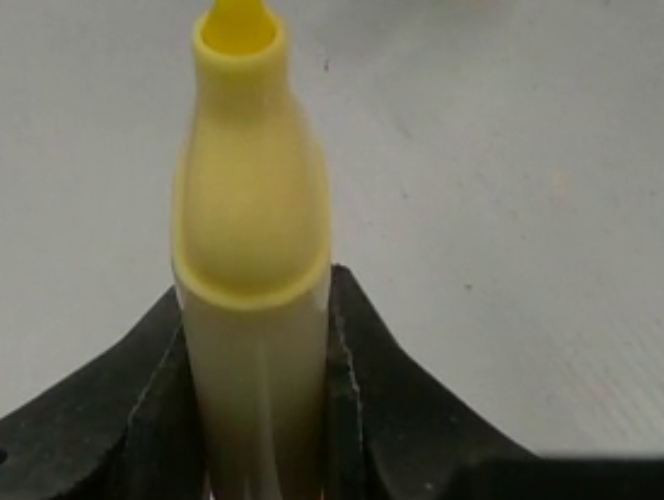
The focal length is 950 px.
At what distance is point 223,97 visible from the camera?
7.3cm

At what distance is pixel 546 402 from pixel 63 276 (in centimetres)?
17.3

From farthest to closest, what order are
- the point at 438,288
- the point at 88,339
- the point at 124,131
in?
the point at 124,131 > the point at 88,339 > the point at 438,288

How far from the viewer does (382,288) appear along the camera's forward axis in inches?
12.29

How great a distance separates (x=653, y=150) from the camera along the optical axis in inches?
11.99

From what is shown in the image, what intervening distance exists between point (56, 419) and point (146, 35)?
0.296 m

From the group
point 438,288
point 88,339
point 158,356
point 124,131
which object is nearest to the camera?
point 158,356

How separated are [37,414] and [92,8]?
1.024ft

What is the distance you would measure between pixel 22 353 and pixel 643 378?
0.208 metres

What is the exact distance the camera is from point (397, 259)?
31.4 centimetres

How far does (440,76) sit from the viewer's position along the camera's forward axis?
329 mm

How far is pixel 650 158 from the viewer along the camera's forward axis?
0.998ft

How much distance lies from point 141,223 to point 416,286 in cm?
10.3

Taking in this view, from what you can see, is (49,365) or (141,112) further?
(141,112)

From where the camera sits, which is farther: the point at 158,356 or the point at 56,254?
the point at 56,254

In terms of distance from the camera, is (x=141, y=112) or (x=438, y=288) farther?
(x=141, y=112)

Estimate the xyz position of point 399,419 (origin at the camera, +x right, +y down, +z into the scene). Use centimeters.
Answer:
(0.6, 1.5, 8.8)

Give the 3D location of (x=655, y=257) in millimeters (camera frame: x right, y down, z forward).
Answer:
(100, 2, 295)

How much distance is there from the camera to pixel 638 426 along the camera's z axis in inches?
11.13

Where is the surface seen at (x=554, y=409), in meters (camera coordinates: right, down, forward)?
(0.067, 0.047, 0.289)

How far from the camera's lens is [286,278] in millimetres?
84

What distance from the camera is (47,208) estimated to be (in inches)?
13.77
